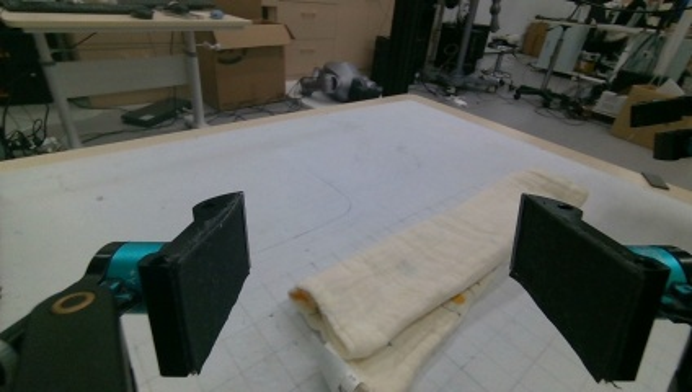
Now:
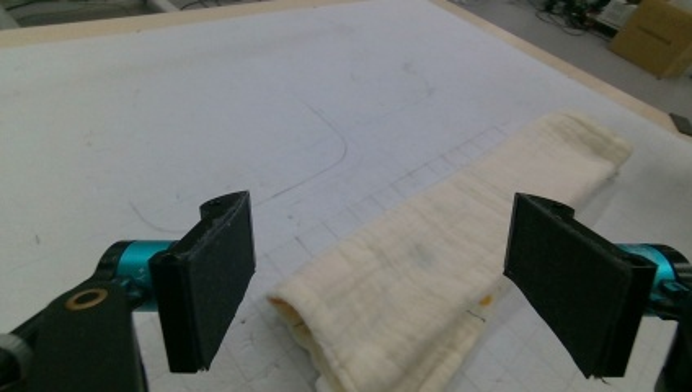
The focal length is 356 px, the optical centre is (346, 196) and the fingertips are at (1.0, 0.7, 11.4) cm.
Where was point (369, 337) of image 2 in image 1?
[364, 319]
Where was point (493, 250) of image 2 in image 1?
[463, 262]
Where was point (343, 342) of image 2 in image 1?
[343, 314]
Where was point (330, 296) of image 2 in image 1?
[334, 287]
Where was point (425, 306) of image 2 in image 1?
[407, 298]
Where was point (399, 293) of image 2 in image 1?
[387, 291]
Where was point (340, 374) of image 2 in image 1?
[340, 334]
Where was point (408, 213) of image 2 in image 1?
[396, 240]
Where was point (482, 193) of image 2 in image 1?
[456, 226]
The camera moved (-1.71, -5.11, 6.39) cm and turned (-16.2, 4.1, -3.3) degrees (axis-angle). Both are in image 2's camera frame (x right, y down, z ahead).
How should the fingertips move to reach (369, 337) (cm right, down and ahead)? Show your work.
In image 1: (364, 319)
Lens distortion: small
Corrected for the turn = (364, 319) rotated by (16.2, -4.1, 3.3) degrees = (334, 214)
Parallax in y = 214 − 337 = -123 px
Pixels from centre = 214 − 196 = 18 px
Depth = (focal length × move down − pixels from centre × move ahead) ÷ parallax = (356 × (-5.11) − 18 × 6.39) ÷ (-123) = (-1819.16 − 115.02) ÷ (-123) = -1934.18 ÷ (-123) = 15.7 cm
Right of the camera = (x − centre x) × depth ÷ focal length = (369 − 346) × 15.7 ÷ 356 = 1.0 cm
Down from the camera = (y − centre y) × depth ÷ focal length = (337 − 196) × 15.7 ÷ 356 = 6.2 cm
Offset = (right, down, depth) − fingertips = (1.0, 6.2, 15.7) − (1.0, 0.7, 11.4) = (0.0, 5.5, 4.3) cm
Would closing now pinch that exact spot? no
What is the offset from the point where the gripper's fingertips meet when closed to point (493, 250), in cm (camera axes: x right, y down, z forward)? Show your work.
In image 1: (463, 262)
Lens distortion: small
Corrected for the turn = (463, 262) rotated by (16.2, -4.1, 3.3) degrees = (433, 166)
Parallax in y = 166 − 250 = -84 px
Pixels from centre = 166 − 196 = -30 px
Depth = (focal length × move down − pixels from centre × move ahead) ÷ parallax = (356 × (-5.11) − (-30) × 6.39) ÷ (-84) = (-1819.16 − (-191.7)) ÷ (-84) = -1627.46 ÷ (-84) = 19.4 cm
Right of the camera = (x − centre x) × depth ÷ focal length = (493 − 346) × 19.4 ÷ 356 = 8.0 cm
Down from the camera = (y − centre y) × depth ÷ focal length = (250 − 196) × 19.4 ÷ 356 = 2.9 cm
Offset = (right, down, depth) − fingertips = (8.0, 2.9, 19.4) − (1.0, 0.7, 11.4) = (7.0, 2.2, 8.0) cm
Would closing now pinch that exact spot? no
